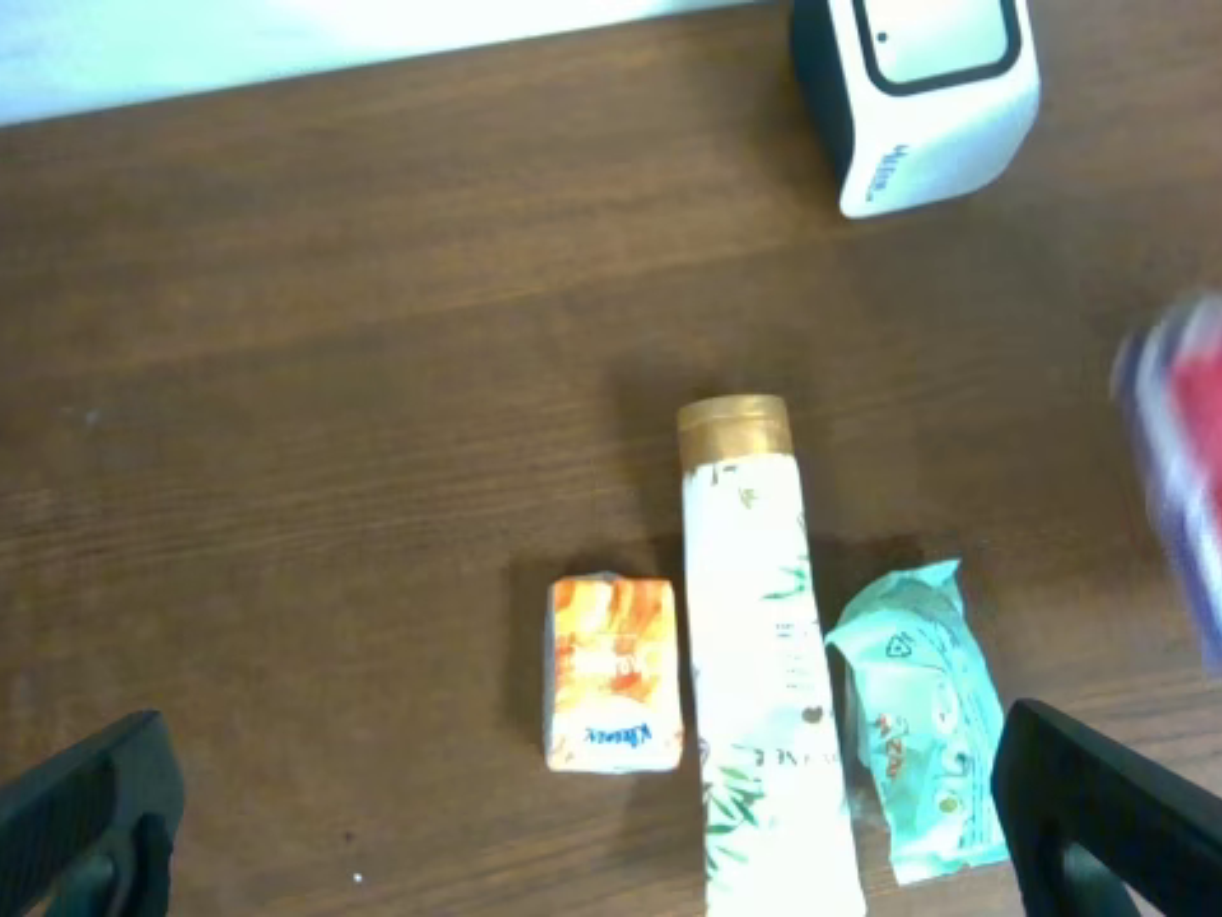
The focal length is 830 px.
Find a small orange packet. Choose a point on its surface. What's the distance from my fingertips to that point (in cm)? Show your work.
Where the fingertips would meet: pixel (584, 753), depth: about 9.5 cm
Small orange packet: pixel (617, 729), depth: about 33.3 cm
Ahead = object depth - fingertip depth = 33.3 - 9.5 = 23.8 cm
Right of the fingertips: about 1.1 cm
Down from the fingertips: about 7.5 cm
Total distance = sqrt(ahead^2 + right^2 + down^2) = sqrt(23.8^2 + 1.1^2 + 7.5^2) = 25.0 cm
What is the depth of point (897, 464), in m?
0.39
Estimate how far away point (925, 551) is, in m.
0.38
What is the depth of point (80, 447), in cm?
38.5
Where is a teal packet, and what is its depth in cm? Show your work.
Location: (922, 724)
Edges: (884, 575), (960, 866)
Span in pixels = sqrt((960 - 884)^2 + (866 - 575)^2) = 301 px
Physical span: about 11.0 cm
Depth = focal length * physical span / span in pixels = 830 * 11.0 / 301 = 30.3 cm
